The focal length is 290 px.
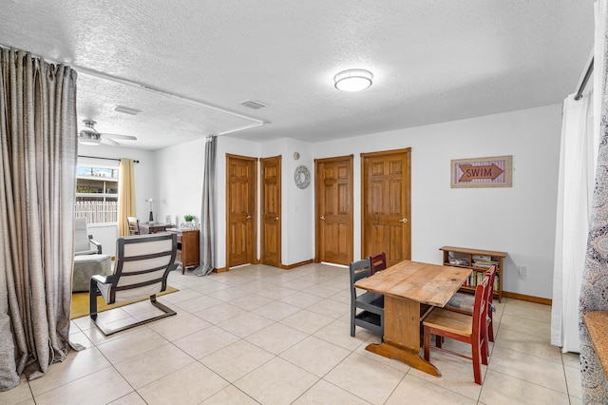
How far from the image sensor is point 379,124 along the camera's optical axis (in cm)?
459

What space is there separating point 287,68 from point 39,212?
240 cm

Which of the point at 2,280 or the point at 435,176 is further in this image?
the point at 435,176

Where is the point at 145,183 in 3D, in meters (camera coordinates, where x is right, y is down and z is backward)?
(-3.79, -0.47, -6.92)

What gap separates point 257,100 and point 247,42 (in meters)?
1.31

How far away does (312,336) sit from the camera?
284 cm

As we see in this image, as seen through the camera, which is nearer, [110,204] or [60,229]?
[60,229]

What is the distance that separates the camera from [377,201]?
5258 millimetres

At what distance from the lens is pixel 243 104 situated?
3.62 meters

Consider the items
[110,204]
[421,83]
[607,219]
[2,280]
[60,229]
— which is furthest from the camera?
[110,204]

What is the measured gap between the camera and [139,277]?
308 cm

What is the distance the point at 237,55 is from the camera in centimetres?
240

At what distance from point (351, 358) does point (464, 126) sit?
3649mm

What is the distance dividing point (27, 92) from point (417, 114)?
4.20 m

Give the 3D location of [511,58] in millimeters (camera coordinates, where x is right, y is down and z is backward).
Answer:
(1781, -1235, -2480)

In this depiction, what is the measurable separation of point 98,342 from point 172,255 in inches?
40.1

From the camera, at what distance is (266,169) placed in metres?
6.00

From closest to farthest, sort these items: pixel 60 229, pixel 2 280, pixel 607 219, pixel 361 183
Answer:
1. pixel 607 219
2. pixel 2 280
3. pixel 60 229
4. pixel 361 183

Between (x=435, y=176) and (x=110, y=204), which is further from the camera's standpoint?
(x=110, y=204)

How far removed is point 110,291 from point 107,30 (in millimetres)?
2339

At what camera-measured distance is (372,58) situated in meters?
2.44

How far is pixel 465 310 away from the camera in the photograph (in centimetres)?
246

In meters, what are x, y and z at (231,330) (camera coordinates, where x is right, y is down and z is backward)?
(-0.75, 1.31, -2.97)
